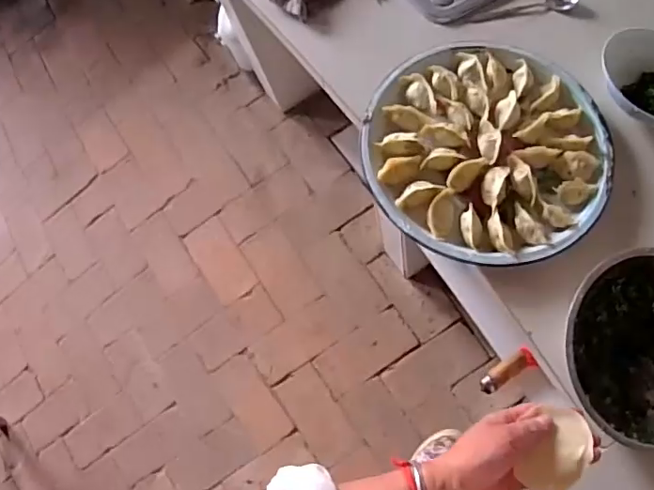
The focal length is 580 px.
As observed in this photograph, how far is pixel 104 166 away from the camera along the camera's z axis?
1.681m

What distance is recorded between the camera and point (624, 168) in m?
0.672

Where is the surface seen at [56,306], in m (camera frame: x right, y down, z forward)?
(-0.803, 0.158, 1.579)

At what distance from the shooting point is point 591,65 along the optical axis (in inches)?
27.66

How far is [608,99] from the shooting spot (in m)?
0.686

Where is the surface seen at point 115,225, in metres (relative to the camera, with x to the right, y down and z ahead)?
(-0.614, -0.070, 1.612)

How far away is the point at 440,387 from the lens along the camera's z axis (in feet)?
4.310

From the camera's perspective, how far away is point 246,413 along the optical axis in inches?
53.77

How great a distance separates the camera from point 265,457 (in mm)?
1316

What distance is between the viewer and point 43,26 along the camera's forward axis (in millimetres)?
2032

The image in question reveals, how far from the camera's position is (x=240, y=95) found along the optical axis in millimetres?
1661

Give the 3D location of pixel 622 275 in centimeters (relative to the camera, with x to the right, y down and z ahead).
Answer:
(32.8, 2.4, 58.4)
